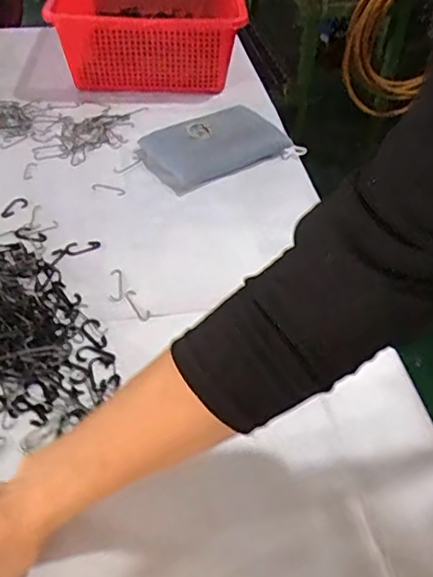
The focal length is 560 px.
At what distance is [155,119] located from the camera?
76.7 centimetres

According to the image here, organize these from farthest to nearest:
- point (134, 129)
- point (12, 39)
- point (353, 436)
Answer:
point (12, 39) → point (134, 129) → point (353, 436)

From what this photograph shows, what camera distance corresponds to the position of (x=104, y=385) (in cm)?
47.5

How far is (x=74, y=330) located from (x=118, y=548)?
8.09 inches

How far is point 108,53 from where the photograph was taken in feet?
2.540

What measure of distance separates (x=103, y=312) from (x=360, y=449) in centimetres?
26.0

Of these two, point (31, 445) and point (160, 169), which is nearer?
point (31, 445)

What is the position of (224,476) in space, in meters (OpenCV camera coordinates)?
(0.006, 0.140, 0.415)

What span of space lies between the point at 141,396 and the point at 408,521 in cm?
22.5

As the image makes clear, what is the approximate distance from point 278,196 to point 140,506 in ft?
1.323

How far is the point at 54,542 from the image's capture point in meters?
0.373

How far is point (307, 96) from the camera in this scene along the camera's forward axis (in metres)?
1.659

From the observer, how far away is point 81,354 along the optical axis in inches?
19.51

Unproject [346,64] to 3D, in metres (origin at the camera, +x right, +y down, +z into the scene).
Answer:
(0.344, -0.594, 1.511)

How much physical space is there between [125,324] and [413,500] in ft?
0.932

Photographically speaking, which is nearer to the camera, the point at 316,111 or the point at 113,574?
the point at 113,574

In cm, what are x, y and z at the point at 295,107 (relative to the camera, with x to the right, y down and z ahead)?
(23.1, -52.8, 165.9)

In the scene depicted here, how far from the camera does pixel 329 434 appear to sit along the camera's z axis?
0.448 metres

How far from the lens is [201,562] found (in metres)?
0.377

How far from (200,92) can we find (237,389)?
1.950ft

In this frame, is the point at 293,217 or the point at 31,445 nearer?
the point at 31,445

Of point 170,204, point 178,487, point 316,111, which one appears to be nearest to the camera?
point 178,487

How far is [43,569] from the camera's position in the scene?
36.8cm
